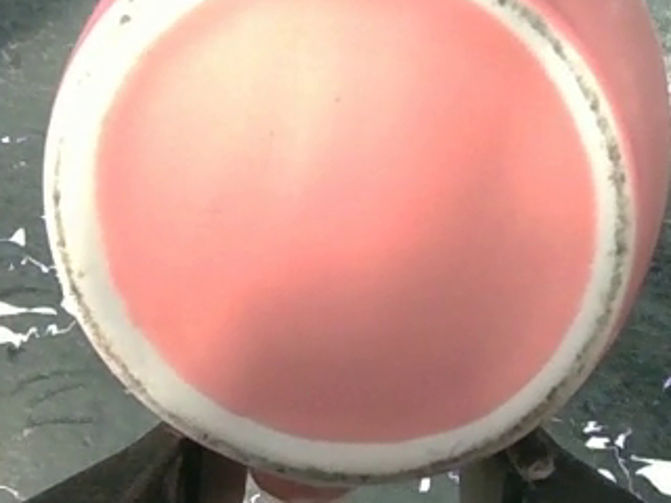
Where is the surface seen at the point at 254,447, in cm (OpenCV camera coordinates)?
(-0.9, 2.1, 9.9)

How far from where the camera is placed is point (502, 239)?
0.086 meters

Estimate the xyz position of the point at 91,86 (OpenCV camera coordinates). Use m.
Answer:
(-0.023, -0.016, 0.090)

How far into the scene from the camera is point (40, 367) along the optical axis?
0.220m

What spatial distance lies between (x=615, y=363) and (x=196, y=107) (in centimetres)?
13.8

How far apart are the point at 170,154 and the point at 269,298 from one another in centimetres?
1.7

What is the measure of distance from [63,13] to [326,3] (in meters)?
0.123

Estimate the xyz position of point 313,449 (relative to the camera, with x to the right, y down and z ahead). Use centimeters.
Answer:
(-0.2, 2.1, 9.7)

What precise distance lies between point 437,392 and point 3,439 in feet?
0.549

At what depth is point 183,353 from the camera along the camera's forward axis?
0.096 m

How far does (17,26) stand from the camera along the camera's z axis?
0.193m

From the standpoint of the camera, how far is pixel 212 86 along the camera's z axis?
0.088 meters

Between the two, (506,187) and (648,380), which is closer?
(506,187)

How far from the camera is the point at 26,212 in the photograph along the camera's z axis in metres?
0.207

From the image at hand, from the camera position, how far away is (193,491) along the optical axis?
0.107m

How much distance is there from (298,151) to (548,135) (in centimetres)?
2.3

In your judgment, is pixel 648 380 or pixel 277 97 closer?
pixel 277 97

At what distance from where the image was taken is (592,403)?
201 millimetres

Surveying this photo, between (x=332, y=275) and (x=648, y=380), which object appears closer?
(x=332, y=275)

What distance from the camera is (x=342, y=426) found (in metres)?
0.095

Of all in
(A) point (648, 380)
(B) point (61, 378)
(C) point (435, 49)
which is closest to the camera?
(C) point (435, 49)

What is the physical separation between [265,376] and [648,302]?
122mm

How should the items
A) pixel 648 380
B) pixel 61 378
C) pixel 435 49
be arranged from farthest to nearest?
pixel 61 378 > pixel 648 380 > pixel 435 49
